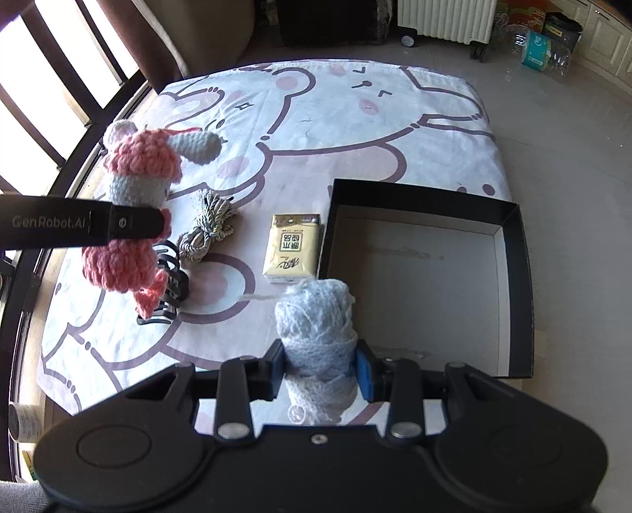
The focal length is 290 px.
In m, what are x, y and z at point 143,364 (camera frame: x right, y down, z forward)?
(-0.223, 0.113, 0.308)

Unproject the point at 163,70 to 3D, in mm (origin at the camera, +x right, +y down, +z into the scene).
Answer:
(-405, -523, 534)

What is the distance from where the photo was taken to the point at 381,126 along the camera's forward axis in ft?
1.32

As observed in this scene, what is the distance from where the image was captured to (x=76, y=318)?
34.8cm

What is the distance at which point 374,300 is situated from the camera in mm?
305

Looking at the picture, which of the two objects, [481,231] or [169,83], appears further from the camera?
[169,83]

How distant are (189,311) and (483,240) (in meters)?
0.36

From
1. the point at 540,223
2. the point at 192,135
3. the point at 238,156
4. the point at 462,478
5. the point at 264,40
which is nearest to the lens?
the point at 462,478

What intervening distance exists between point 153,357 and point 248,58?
1070 mm

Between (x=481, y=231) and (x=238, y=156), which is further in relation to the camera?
(x=238, y=156)

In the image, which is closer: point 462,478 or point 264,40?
point 462,478

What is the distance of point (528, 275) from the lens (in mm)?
227

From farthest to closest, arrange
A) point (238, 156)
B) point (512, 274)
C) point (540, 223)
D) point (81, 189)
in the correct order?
point (81, 189)
point (540, 223)
point (238, 156)
point (512, 274)

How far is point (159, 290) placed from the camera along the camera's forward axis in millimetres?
198

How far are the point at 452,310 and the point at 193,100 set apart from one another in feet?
2.06

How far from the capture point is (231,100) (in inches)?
18.94

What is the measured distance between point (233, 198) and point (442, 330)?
0.29 m

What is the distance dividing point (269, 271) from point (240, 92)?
41.4 cm

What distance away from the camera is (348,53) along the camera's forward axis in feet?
2.66

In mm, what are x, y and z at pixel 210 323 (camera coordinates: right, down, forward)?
(-127, 57, 317)

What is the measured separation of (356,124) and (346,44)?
0.75 metres

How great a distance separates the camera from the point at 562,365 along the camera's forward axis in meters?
0.40

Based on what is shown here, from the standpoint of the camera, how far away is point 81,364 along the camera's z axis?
31.9 cm
